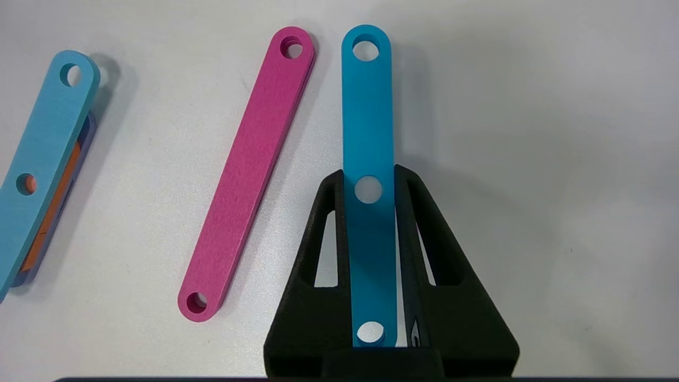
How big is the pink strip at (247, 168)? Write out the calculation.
Actual size ≈ 12.6 cm
Endpoints: (191, 320), (301, 28)
Apparent size = √((301 - 191)² + (320 - 28)²) = 312 px
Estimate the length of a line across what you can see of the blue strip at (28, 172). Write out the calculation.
Actual size ≈ 2.1 cm
Endpoints: (10, 165), (57, 184)
Apparent size = √((57 - 10)² + (184 - 165)²) = 51 px
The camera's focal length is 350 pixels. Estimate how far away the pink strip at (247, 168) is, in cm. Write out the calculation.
Depth = focal length · actual size / apparent size = 350 · 12.6 / 312 = 14.1 cm
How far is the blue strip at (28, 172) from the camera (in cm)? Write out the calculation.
Depth = focal length · actual size / apparent size = 350 · 2.1 / 51 = 14.4 cm
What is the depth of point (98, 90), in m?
0.15
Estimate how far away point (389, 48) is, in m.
0.13
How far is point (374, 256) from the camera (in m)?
0.13
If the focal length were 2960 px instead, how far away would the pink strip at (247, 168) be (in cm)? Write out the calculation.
Depth = focal length · actual size / apparent size = 2960 · 12.6 / 312 = 119.5 cm
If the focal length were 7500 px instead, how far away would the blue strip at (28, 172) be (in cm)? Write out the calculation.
Depth = focal length · actual size / apparent size = 7500 · 2.1 / 51 = 308.8 cm
